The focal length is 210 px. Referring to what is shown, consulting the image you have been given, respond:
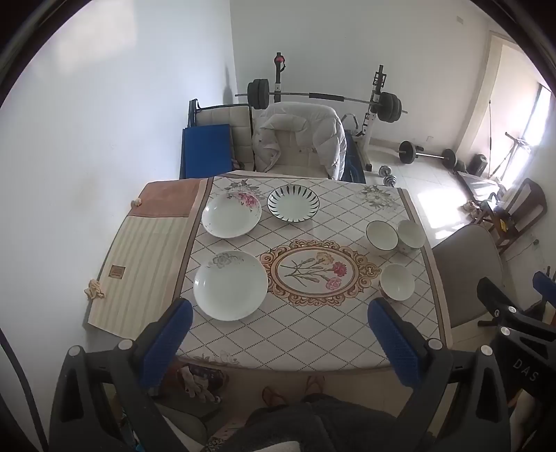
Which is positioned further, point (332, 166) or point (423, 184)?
point (423, 184)

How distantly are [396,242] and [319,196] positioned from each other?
336 mm

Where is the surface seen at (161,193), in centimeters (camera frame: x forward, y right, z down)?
(81.8, -51.5, -19.2)

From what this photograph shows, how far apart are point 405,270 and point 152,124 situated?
1226mm

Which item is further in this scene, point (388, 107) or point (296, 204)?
point (388, 107)

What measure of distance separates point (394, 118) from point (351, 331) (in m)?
2.04

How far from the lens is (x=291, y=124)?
3.759 ft

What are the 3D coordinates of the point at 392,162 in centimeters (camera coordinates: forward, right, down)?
(218.1, 135.7, -89.2)

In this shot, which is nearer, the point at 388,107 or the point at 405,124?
the point at 388,107

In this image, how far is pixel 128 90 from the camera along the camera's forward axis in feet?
1.85

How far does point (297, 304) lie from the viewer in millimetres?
555

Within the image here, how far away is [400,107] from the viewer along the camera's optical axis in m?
1.53

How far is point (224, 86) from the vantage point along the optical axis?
161.0 cm

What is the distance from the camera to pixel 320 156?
1.25 meters

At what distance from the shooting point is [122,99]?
21.65 inches

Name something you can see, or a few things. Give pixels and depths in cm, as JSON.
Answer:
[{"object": "black-striped plate", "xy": [293, 203], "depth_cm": 76.8}, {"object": "table", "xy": [313, 341], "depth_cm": 49.4}, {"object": "beige mat", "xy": [146, 257], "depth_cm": 63.8}, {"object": "white jacket", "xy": [299, 139], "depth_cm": 122.4}, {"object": "white bowl", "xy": [411, 235], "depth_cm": 63.0}, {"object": "grey flower", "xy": [230, 285], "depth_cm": 58.5}]

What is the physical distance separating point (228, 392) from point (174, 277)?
80.9 centimetres

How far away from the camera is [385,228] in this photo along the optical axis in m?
0.64
